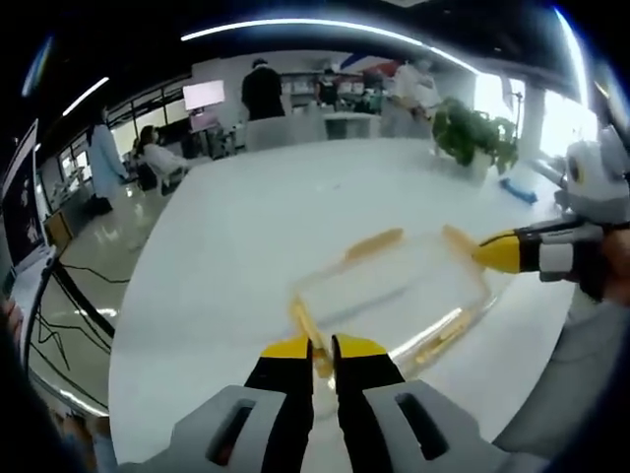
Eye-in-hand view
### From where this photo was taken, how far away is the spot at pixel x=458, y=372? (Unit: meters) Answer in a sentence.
Along the camera's viewing axis, the spot at pixel x=458, y=372 is 0.157 m out.

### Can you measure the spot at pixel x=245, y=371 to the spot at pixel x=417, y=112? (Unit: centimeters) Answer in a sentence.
A string stretched from the spot at pixel x=245, y=371 to the spot at pixel x=417, y=112 would measure 169.2 cm.

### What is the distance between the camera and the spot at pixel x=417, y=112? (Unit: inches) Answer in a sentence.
The spot at pixel x=417, y=112 lies at roughly 48.2 in from the camera.

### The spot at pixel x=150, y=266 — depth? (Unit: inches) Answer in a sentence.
The distance between the lens and the spot at pixel x=150, y=266 is 12.4 in.

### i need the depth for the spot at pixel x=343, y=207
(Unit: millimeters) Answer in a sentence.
The spot at pixel x=343, y=207 has a depth from the camera of 449 mm.

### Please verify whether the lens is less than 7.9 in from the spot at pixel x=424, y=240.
no

